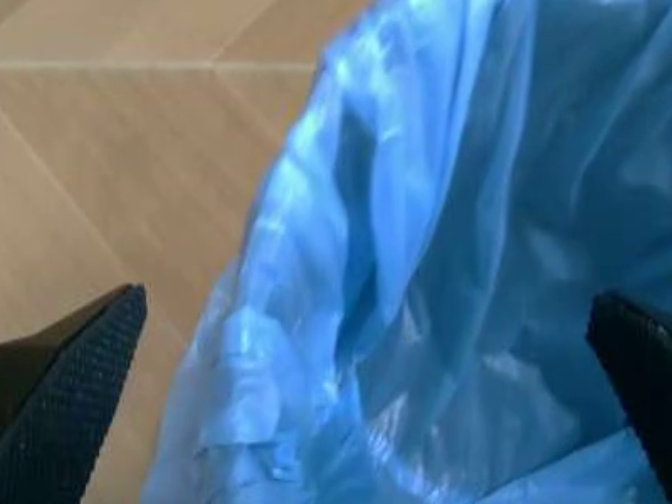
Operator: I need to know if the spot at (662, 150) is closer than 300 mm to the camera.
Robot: Yes.
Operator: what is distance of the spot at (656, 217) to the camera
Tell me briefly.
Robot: About 224 mm.
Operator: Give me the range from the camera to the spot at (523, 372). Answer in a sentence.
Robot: I'd say 292 mm.
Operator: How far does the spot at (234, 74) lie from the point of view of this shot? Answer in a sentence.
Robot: Its depth is about 443 mm.
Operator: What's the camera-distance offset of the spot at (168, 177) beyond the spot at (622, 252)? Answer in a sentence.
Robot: The spot at (168, 177) is farther by 165 mm.
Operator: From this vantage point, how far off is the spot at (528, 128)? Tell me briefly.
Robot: Somewhere near 214 mm.
